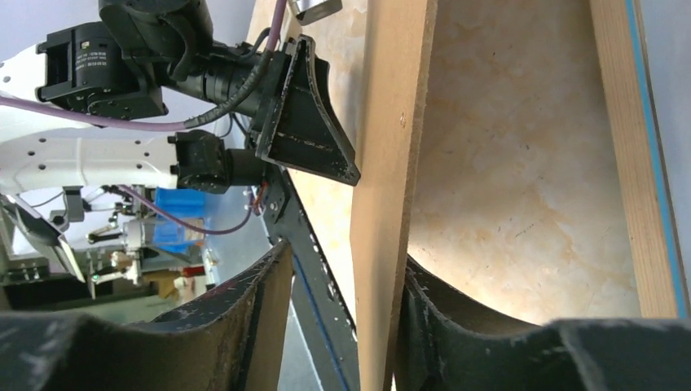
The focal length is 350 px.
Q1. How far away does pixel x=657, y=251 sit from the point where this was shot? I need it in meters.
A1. 0.17 m

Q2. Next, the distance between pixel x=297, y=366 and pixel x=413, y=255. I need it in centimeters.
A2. 31 cm

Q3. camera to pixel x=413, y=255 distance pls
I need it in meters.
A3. 0.33 m

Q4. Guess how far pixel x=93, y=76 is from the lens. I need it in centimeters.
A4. 29 cm

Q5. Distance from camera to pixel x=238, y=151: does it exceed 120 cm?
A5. nope

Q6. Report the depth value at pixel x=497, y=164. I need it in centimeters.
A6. 25 cm

